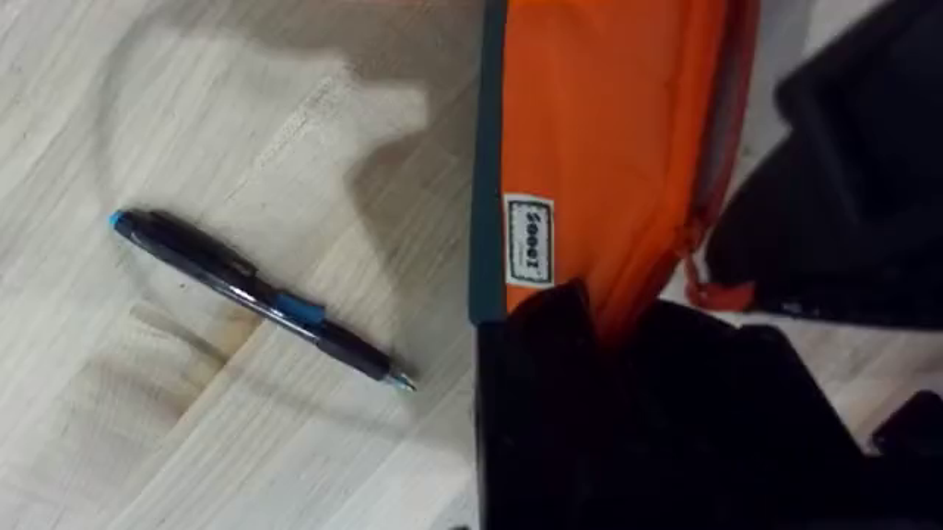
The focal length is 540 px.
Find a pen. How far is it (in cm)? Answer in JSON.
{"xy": [171, 240], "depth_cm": 21.8}
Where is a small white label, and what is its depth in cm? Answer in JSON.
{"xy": [528, 211], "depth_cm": 20.8}
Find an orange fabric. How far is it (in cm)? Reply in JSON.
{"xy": [610, 59], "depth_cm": 18.1}
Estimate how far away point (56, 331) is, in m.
0.228
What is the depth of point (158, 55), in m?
0.205
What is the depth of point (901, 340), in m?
0.310
